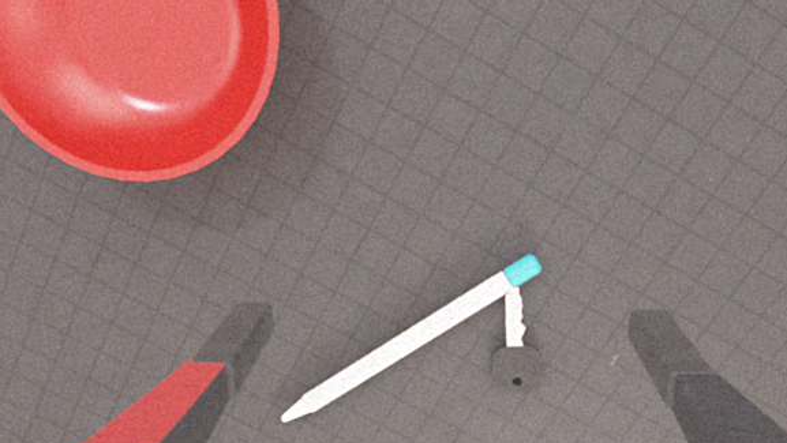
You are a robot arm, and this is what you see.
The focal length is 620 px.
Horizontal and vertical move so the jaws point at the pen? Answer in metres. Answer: 0.014 metres to the left / 0.048 metres down
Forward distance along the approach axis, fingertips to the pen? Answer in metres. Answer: about 0.082 metres
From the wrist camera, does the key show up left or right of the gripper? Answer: right
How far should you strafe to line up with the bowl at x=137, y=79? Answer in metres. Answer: 0.118 metres to the left
